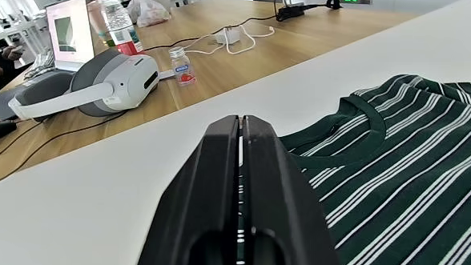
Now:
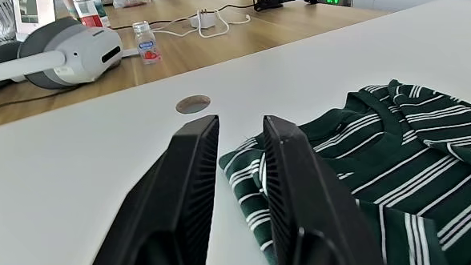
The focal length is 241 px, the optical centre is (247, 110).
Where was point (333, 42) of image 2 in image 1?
[365, 51]
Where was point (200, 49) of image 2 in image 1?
[230, 66]
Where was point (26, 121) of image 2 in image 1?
[83, 150]
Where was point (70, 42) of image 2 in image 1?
[116, 73]
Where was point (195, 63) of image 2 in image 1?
[228, 82]
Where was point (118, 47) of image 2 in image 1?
[156, 72]
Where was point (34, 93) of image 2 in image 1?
[83, 121]
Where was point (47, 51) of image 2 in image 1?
[97, 84]
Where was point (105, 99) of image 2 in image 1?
[152, 125]
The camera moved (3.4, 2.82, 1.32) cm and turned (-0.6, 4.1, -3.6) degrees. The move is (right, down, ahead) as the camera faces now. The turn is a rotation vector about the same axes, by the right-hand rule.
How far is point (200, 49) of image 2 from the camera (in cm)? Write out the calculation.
Match in image 1: (230, 66)
Lens distortion: small
Without the rotation = (230, 66) rotated by (0.6, -4.1, 3.6) degrees = (215, 62)
Parallax in x = 215 - 200 = 15 px
Pixels from centre = 215 - 247 = -32 px
Depth = (focal length * move right - pixels from centre * move ahead) / parallax = (241 * 3.4 - (-32) * 1.32) / 15 = (819.4 - (-42.24)) / 15 = 861.64 / 15 = 57.4 cm
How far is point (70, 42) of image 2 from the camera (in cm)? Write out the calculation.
Match in image 1: (116, 73)
Lens distortion: small
Without the rotation = (116, 73) rotated by (0.6, -4.1, 3.6) degrees = (95, 60)
Parallax in x = 95 - 70 = 25 px
Pixels from centre = 95 - 247 = -152 px
Depth = (focal length * move right - pixels from centre * move ahead) / parallax = (241 * 3.4 - (-152) * 1.32) / 25 = (819.4 - (-200.64)) / 25 = 1020.04 / 25 = 40.8 cm
